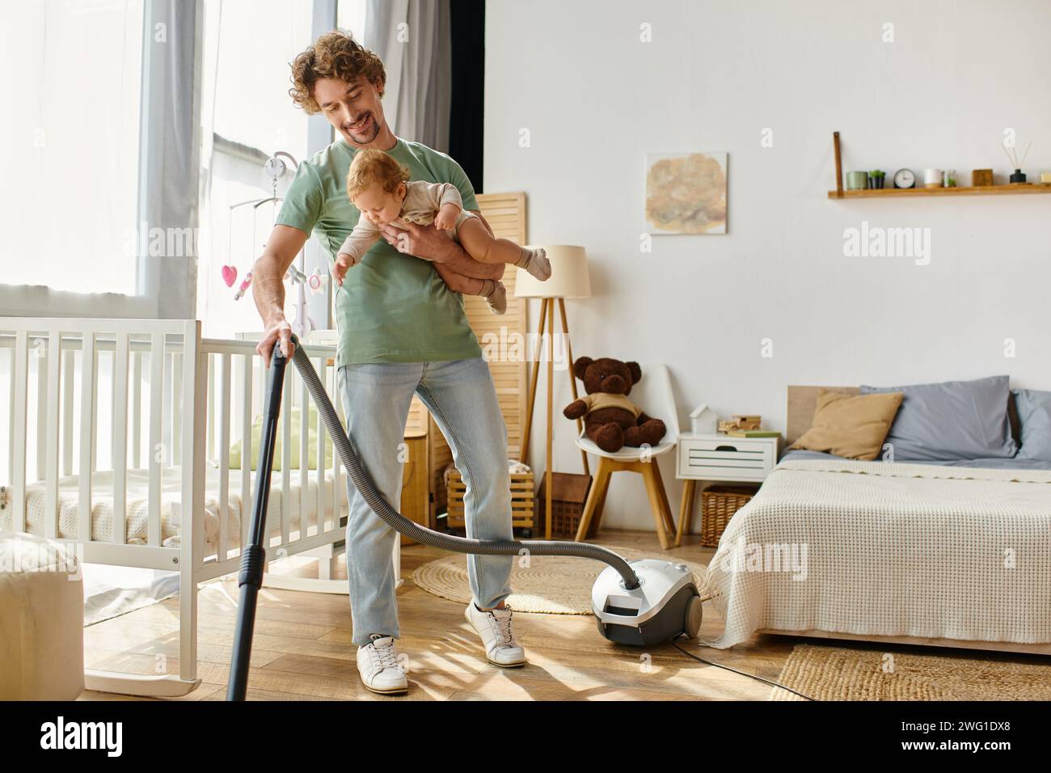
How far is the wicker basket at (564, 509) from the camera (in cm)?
399.6
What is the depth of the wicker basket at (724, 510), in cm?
369.5
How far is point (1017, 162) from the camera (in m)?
3.645
